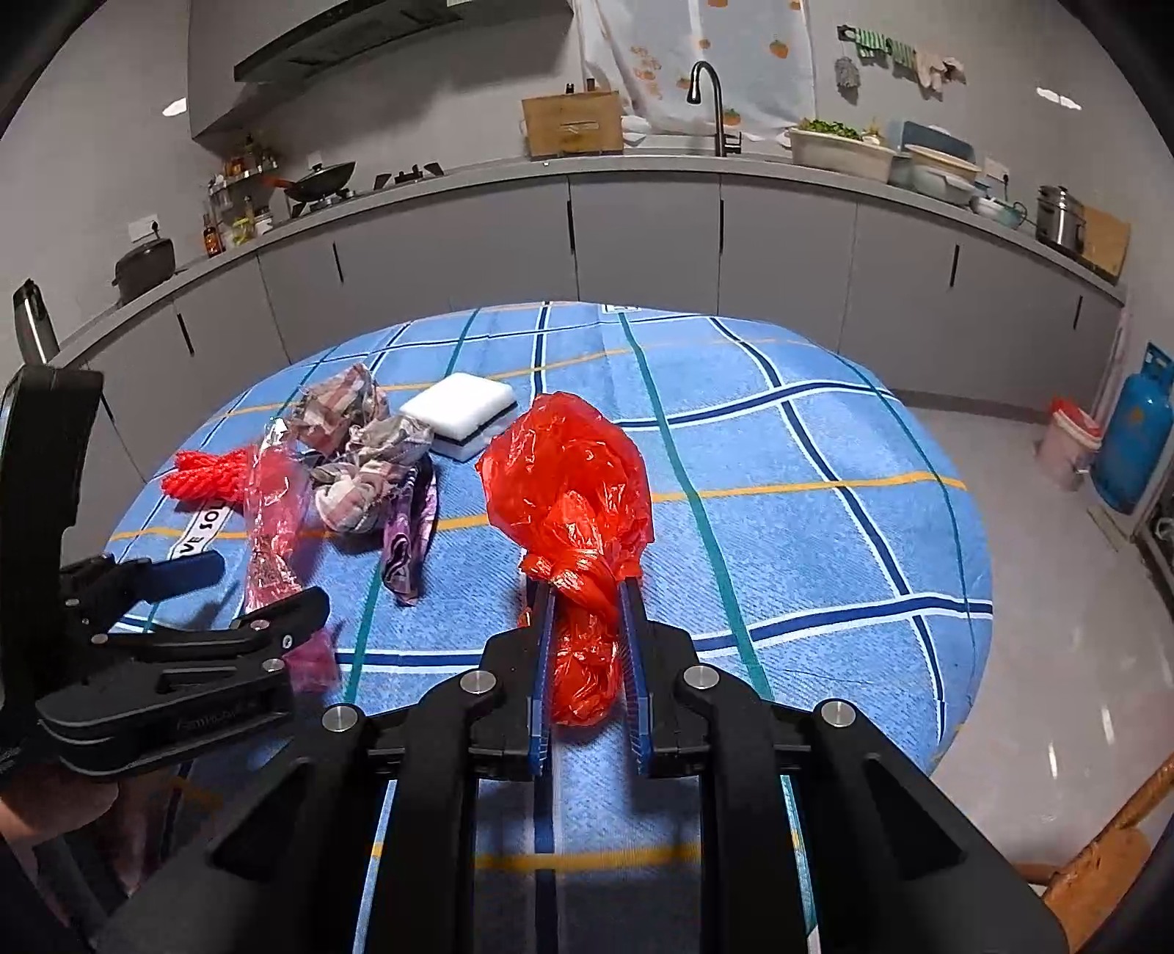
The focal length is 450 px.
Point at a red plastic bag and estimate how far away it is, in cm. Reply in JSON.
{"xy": [564, 481], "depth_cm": 13.2}
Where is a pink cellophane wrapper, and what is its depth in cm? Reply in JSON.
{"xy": [279, 488], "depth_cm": 19.1}
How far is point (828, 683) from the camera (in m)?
0.131
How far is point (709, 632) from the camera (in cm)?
15.9
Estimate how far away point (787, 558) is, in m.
0.179
